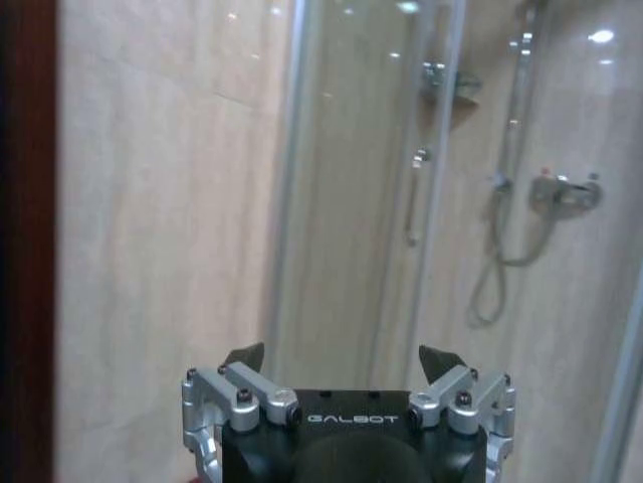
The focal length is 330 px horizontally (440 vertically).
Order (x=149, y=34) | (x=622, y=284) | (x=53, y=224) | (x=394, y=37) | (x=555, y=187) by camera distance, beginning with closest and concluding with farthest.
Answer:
1. (x=53, y=224)
2. (x=149, y=34)
3. (x=394, y=37)
4. (x=622, y=284)
5. (x=555, y=187)

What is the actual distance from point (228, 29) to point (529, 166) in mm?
1122

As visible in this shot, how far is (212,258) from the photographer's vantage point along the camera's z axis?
0.884 meters

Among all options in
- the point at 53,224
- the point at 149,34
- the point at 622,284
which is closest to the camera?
the point at 53,224

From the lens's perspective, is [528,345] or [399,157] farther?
[528,345]

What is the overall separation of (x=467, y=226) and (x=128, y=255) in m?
1.234

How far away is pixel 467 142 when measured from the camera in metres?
1.392

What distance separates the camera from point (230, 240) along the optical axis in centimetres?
91.2

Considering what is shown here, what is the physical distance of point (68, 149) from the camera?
64.2cm

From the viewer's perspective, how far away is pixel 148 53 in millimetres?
712

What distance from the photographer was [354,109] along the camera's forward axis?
0.852 meters

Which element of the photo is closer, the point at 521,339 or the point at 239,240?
the point at 239,240

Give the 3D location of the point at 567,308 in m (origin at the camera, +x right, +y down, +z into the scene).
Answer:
(0.857, 0.177, 1.162)

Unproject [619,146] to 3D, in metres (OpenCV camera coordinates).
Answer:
(0.967, -0.236, 1.083)

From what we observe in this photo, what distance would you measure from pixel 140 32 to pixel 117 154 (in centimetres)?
20.0

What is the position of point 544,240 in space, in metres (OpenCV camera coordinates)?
(0.807, -0.003, 1.211)

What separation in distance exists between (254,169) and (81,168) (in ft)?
1.316

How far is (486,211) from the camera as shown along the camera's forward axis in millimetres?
1341

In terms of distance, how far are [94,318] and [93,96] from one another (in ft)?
1.154

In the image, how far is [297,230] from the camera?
1010 mm

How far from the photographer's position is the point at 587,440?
3.665 feet

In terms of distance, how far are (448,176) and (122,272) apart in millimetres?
1119
